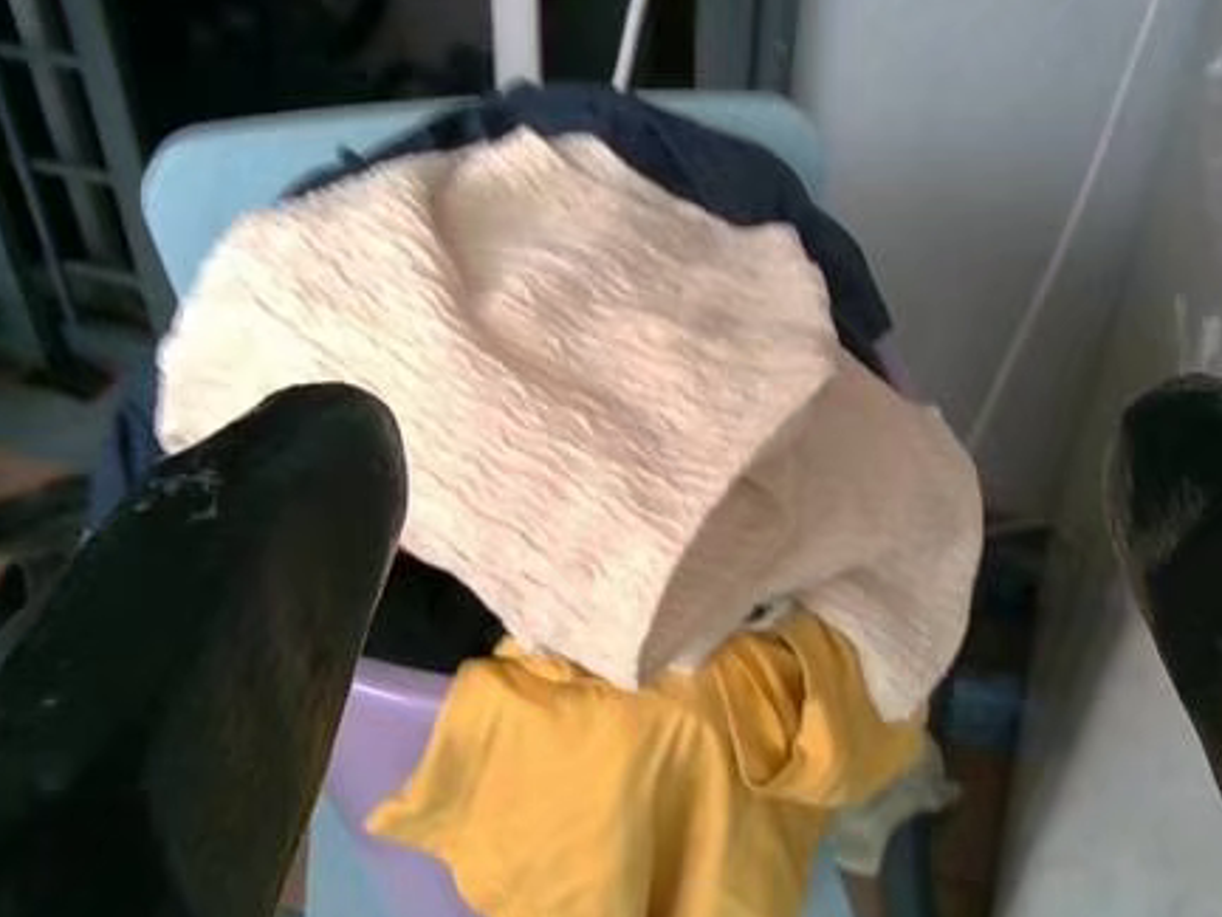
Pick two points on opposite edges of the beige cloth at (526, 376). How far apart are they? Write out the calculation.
Actual size ~ 28.8 cm
Edge pixels: (224, 239), (971, 580)
Apparent size = sqrt((971 - 224)**2 + (580 - 239)**2) = 821 px
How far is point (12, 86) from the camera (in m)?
1.225
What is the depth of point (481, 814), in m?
0.396
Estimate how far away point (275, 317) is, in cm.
36.5
